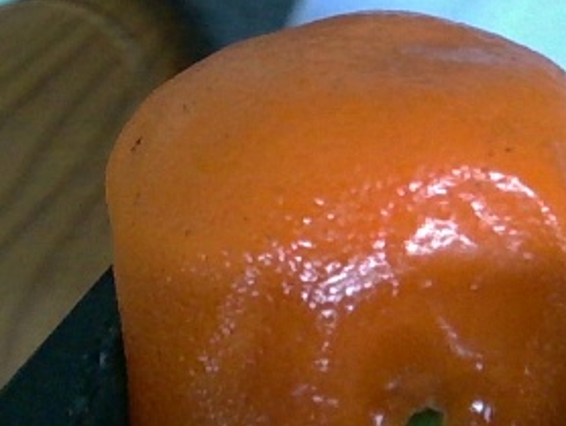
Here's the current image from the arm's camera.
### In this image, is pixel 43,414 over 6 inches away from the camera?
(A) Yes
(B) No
B

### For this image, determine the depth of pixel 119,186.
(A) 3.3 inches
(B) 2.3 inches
A

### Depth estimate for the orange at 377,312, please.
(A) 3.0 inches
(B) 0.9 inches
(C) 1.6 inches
A

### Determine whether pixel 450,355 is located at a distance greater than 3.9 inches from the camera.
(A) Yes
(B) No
B

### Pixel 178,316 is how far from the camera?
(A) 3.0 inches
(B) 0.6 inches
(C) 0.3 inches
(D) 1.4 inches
A

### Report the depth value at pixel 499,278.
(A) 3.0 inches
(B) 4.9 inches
A

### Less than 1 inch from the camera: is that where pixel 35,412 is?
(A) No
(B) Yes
A

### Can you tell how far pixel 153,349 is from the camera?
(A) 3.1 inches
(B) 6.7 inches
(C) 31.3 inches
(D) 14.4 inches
A

